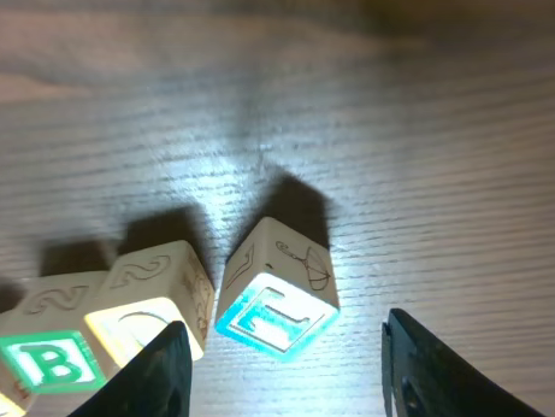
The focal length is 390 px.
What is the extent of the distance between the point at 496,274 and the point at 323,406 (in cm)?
10.6

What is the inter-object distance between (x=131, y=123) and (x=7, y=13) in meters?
0.04

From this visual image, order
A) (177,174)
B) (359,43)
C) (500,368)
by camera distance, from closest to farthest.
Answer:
(359,43) → (177,174) → (500,368)

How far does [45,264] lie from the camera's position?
0.15 m

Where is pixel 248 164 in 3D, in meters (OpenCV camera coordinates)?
(-0.010, -0.015, 0.130)

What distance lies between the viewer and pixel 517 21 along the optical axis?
0.11m

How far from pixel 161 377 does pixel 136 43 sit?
0.09 metres

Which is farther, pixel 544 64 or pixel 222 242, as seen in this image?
pixel 222 242

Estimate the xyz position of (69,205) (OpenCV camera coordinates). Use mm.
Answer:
(-74, -1, 138)

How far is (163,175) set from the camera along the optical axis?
13.2 centimetres

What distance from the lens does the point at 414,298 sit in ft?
0.52

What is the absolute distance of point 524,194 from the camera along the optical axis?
0.14 meters

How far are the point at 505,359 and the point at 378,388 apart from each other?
5.9cm

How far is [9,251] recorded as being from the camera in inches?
5.84

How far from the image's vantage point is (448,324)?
166mm

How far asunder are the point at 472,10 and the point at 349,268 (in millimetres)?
93

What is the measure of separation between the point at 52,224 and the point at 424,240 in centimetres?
13.7

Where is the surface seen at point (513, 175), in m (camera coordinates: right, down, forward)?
(0.080, -0.011, 0.131)

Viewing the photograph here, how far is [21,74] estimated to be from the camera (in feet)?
0.38

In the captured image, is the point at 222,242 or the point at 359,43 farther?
the point at 222,242

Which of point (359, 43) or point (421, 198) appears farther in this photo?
point (421, 198)

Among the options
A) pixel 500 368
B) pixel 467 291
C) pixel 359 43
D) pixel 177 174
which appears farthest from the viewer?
pixel 500 368

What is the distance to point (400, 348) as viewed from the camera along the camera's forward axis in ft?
0.28
